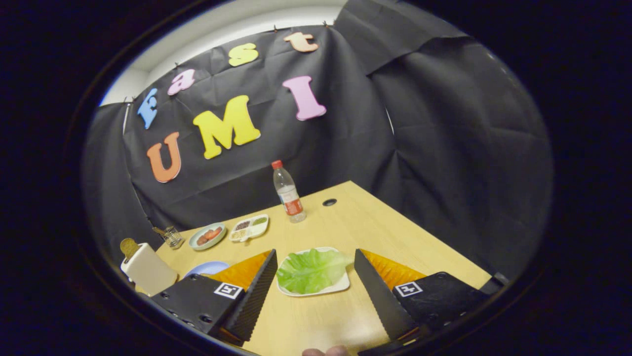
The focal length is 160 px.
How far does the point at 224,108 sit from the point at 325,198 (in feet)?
2.70

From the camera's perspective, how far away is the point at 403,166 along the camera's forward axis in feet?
3.16

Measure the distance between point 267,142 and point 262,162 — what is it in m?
0.13

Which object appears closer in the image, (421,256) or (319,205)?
(421,256)

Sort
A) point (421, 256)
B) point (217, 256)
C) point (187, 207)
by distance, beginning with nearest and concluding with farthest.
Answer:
point (421, 256), point (217, 256), point (187, 207)

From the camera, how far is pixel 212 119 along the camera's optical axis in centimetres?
70.7

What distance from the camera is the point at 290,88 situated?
30.46 inches

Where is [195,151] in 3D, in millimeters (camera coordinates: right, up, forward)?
(-751, 209, 716)

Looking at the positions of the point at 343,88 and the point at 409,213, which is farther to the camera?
the point at 409,213

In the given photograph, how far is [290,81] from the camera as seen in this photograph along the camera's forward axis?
0.76 metres

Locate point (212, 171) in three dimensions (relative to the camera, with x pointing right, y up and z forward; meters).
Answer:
(-0.631, 0.068, 0.770)

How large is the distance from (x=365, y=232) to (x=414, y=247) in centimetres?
14.4

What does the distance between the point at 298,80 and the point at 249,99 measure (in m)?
0.32

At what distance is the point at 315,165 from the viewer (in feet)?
3.04

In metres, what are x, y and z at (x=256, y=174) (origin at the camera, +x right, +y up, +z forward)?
(-0.359, 0.046, 0.847)

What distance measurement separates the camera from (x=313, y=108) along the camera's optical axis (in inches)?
32.91

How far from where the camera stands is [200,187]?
0.76 meters

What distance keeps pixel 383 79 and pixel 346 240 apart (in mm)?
1000

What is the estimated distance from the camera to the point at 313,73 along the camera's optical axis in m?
0.77

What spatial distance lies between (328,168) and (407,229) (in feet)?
2.22

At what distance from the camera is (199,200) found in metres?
0.76

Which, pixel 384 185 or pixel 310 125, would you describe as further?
pixel 384 185

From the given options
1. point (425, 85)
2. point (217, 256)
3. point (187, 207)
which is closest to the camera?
point (217, 256)
